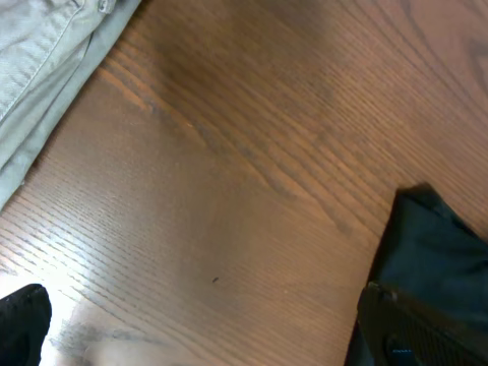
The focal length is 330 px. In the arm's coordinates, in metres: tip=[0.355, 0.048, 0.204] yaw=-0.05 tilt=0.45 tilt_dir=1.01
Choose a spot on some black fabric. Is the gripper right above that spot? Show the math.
Black fabric: pixel (434, 262)
Where the gripper would land: (151, 204)
Offset right in the image ≈ 0.314 m
Offset up in the image ≈ -0.073 m
Image right, in the arm's axes = (cos(yaw), sin(yaw)) = (cos(-0.05), sin(-0.05)) = (0.999, -0.050)
Image up, in the arm's axes = (-sin(yaw), cos(yaw)) = (0.050, 0.999)
Move = offset right × image right + offset up × image up = 0.314 × (0.999, -0.050) + (-0.073) × (0.050, 0.999) = (0.310, -0.089) m
Target = tip + move = (0.355, 0.048) + (0.310, -0.089) = (0.665, -0.041) m
Length of the move = √(0.310² + (-0.089)²) = 0.323 m
Lined up (within 0.02 m)? 0.323 ≥ 0.02, so no
